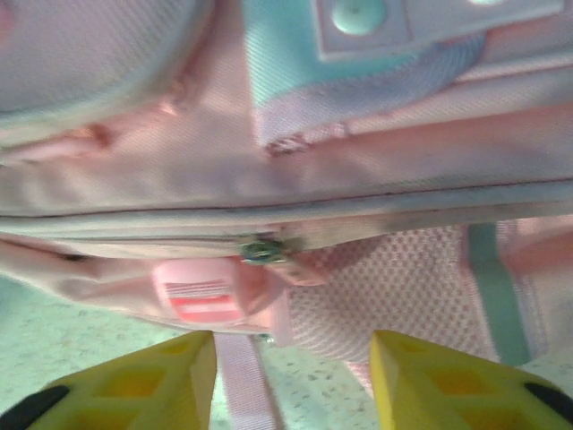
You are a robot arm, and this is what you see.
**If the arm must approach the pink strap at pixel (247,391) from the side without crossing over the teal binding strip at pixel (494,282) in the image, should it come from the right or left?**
left

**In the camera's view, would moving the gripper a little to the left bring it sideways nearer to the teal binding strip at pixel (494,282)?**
no

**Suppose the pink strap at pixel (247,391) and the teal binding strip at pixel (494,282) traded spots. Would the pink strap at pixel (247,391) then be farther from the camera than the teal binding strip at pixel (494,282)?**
no

